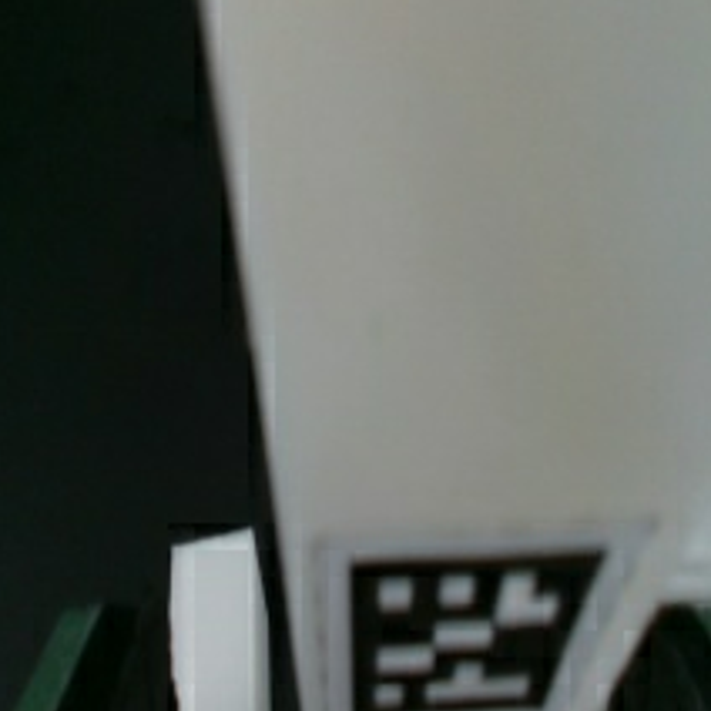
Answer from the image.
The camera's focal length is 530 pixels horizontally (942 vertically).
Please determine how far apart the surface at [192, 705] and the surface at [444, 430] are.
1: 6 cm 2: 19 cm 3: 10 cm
3: 10 cm
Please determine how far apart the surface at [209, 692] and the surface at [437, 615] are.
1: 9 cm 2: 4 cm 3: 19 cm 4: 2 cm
1: 9 cm
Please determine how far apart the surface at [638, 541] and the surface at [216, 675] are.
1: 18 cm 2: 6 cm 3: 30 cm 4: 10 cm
4: 10 cm
